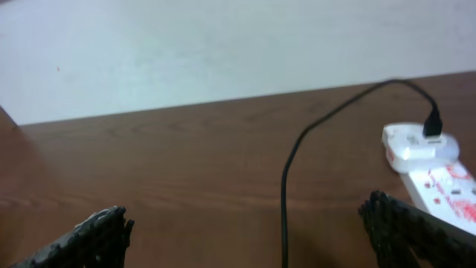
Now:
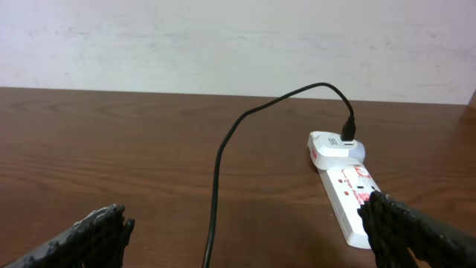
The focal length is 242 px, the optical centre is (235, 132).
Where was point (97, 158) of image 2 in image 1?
[175, 175]
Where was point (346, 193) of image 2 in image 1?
[436, 201]
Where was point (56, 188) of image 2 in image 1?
[148, 205]
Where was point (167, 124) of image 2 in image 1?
[232, 133]
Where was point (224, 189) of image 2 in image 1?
[294, 199]
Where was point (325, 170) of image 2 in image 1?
[406, 173]
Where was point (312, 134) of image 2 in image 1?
[387, 130]
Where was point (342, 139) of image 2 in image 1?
[425, 136]
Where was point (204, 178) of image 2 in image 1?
[273, 188]
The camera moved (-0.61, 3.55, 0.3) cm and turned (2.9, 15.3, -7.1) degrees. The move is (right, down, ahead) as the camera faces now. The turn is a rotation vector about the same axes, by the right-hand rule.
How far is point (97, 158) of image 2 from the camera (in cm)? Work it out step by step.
In image 1: (175, 175)
Lens distortion: small
With the camera's turn undone = (175, 175) rotated by (-2.9, -15.3, 7.1) degrees = (92, 180)
Shift in y = 180 - 158 = 22 px
Pixels from centre = 180 - 132 = 48 px
Depth = (focal length * move down - pixels from centre * move ahead) / shift = (242 * 3.55 - 48 * 0.3) / 22 = (859.1 - 14.4) / 22 = 844.7 / 22 = 38.4 cm
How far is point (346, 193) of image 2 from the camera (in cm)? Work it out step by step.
In image 1: (436, 201)
Lens distortion: small
With the camera's turn undone = (436, 201) rotated by (-2.9, -15.3, 7.1) degrees = (338, 220)
Shift in y = 220 - 193 = 27 px
Pixels from centre = 220 - 132 = 88 px
Depth = (focal length * move down - pixels from centre * move ahead) / shift = (242 * 3.55 - 88 * 0.3) / 27 = (859.1 - 26.4) / 27 = 832.7 / 27 = 30.8 cm
